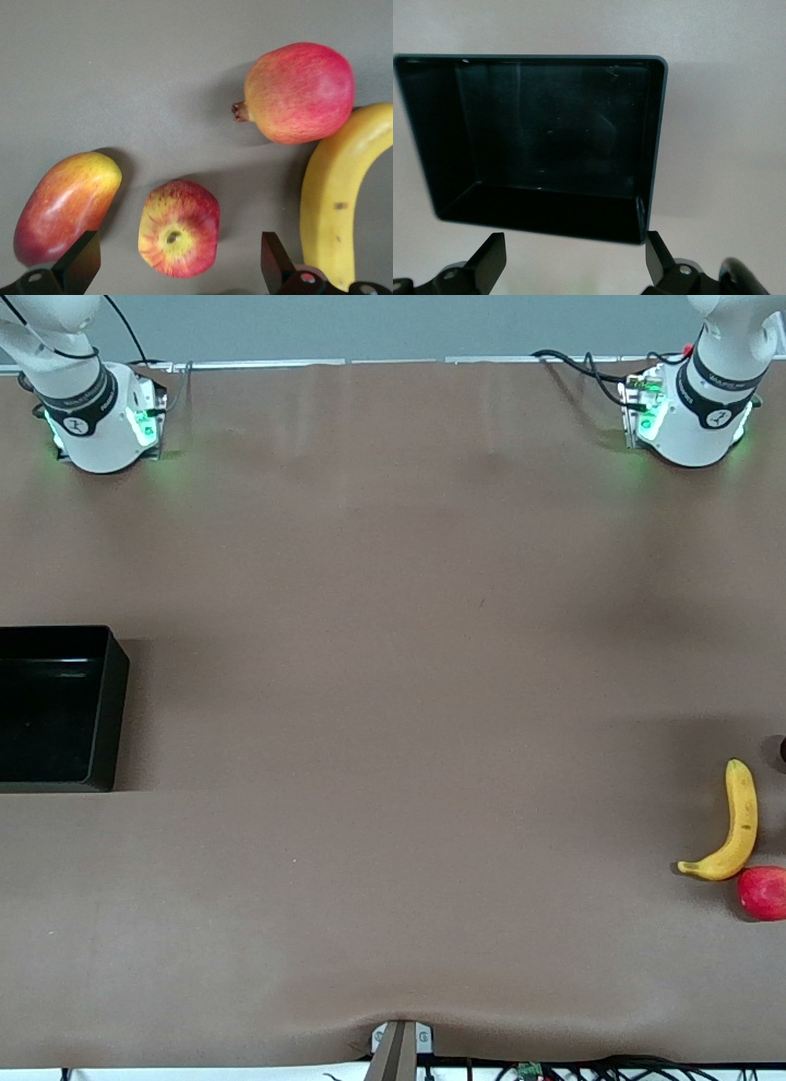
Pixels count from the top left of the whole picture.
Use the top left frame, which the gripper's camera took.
[request] Wider than 0.03 m? I mean the streaked red apple at x=178, y=228. True or false?
[reply] True.
[request] Tell me the distance between the camera and the streaked red apple at x=178, y=228. Roughly is fine.
[reply] Approximately 0.20 m.
